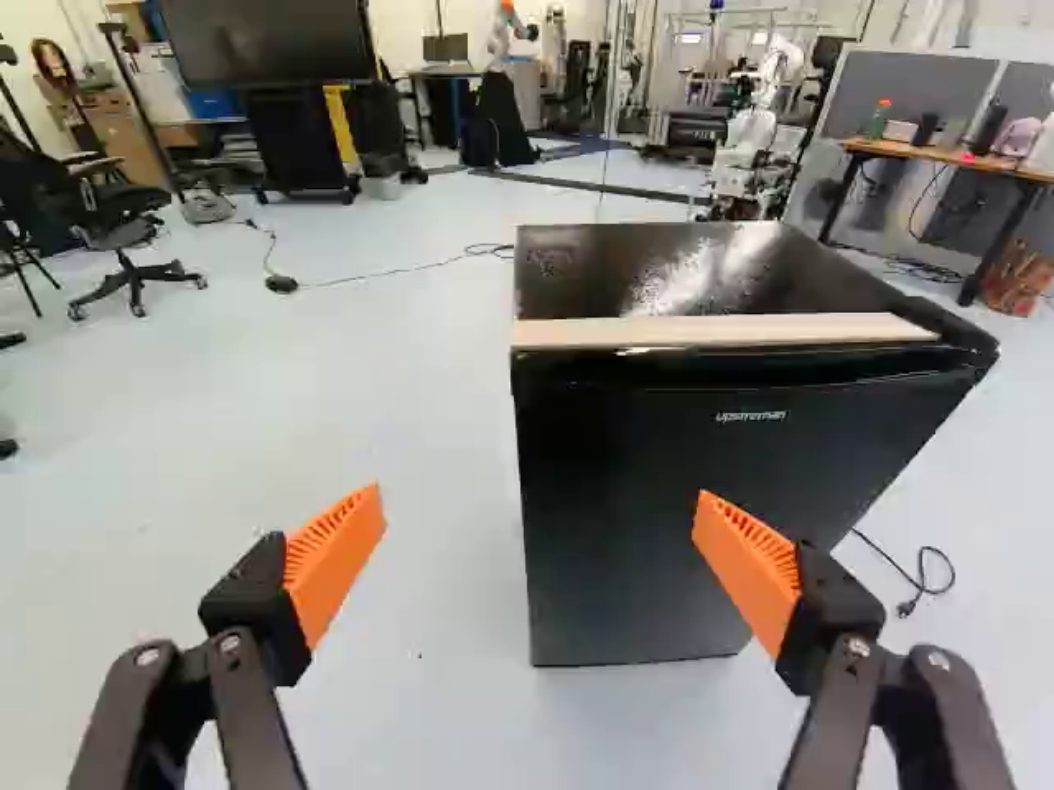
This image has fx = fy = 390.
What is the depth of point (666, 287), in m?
0.47
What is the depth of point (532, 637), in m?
0.70
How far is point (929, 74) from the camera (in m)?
2.10
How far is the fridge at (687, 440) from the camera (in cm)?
41.7
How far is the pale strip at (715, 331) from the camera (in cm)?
39.6
